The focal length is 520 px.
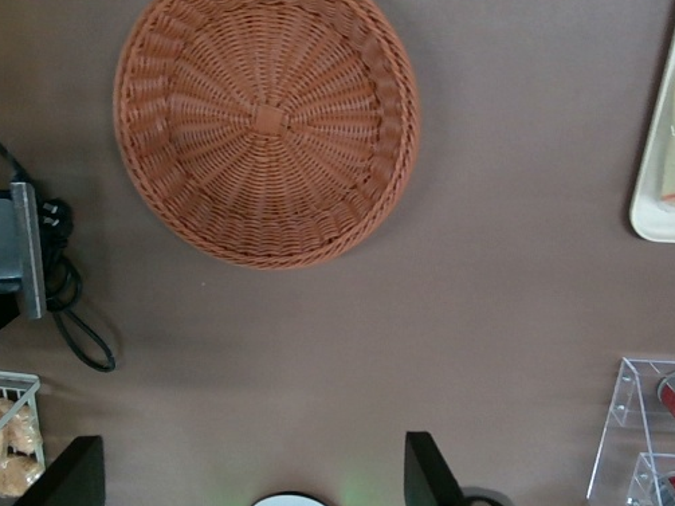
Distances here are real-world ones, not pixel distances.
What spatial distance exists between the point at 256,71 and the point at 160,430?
19.44 inches

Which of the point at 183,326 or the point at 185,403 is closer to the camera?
the point at 183,326

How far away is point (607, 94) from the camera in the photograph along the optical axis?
0.516 m

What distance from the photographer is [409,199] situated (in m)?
0.568

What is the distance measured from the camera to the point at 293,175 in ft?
1.813

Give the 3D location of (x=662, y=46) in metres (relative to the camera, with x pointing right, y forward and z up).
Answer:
(0.311, 0.497, 0.198)

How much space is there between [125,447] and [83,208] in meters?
0.349

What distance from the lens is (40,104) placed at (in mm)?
553

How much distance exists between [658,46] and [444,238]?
0.275m

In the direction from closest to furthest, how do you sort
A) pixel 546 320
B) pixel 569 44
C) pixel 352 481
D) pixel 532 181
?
pixel 569 44 < pixel 532 181 < pixel 546 320 < pixel 352 481

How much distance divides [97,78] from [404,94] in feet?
1.062

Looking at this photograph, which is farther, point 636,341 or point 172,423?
point 172,423

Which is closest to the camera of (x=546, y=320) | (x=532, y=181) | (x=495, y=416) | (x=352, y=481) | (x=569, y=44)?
(x=569, y=44)

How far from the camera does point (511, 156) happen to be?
0.544 meters

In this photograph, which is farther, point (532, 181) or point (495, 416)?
point (495, 416)

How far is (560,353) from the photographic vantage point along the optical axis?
62.7 cm

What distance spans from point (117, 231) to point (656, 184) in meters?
0.595

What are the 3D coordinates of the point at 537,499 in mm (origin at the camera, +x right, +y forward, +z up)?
(271, 712, -334)

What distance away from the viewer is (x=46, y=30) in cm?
52.4

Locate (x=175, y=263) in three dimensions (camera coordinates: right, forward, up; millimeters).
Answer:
(-193, 614, -13)

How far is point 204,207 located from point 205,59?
5.98 inches

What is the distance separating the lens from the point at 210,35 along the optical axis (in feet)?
1.652

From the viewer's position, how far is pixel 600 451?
2.217ft
